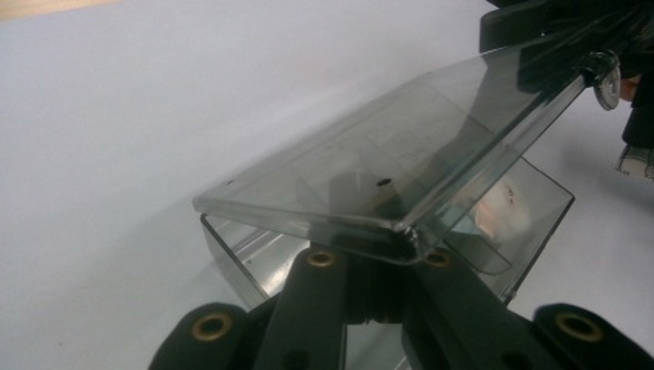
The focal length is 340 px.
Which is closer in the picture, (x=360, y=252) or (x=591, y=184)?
(x=360, y=252)

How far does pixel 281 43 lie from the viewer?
0.310 meters

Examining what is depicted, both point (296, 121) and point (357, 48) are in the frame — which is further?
point (357, 48)

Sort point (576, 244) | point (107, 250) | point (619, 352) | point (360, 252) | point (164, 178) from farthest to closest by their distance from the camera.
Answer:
point (576, 244) > point (164, 178) > point (107, 250) > point (360, 252) > point (619, 352)

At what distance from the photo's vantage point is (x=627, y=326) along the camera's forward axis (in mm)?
213

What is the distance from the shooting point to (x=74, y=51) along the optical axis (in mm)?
252

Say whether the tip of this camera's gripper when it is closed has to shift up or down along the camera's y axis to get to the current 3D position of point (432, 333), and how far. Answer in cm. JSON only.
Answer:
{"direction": "down", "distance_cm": 2.0}

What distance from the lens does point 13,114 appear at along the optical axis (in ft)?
0.691

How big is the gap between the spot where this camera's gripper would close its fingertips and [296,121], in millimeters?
157

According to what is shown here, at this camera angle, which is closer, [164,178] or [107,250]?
[107,250]

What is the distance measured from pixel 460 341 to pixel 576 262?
0.790 ft

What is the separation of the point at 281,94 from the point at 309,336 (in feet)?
0.791

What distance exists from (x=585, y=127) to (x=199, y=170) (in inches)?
14.39

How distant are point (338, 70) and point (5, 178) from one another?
0.246 m

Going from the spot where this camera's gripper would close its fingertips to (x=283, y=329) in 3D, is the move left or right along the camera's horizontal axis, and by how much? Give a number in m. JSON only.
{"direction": "left", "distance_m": 0.017}

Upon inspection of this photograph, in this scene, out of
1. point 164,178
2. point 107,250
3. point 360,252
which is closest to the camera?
point 360,252

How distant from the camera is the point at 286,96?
270 millimetres

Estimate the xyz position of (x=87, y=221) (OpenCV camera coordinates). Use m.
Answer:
(-0.131, 0.020, 0.182)

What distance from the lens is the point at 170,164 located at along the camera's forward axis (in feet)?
0.699

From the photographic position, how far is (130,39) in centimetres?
27.2

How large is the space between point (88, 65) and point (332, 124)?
0.187 meters

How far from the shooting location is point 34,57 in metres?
0.240

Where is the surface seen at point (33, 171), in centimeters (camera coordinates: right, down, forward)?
(-17.0, -0.8, 19.2)

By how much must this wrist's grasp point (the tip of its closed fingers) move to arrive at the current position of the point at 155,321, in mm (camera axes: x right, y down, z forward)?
(-93, 58, 47)

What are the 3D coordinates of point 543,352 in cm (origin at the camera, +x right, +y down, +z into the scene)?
(3.2, 2.4, 4.8)

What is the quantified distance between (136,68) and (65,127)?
70 mm

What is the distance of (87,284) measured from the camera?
0.164m
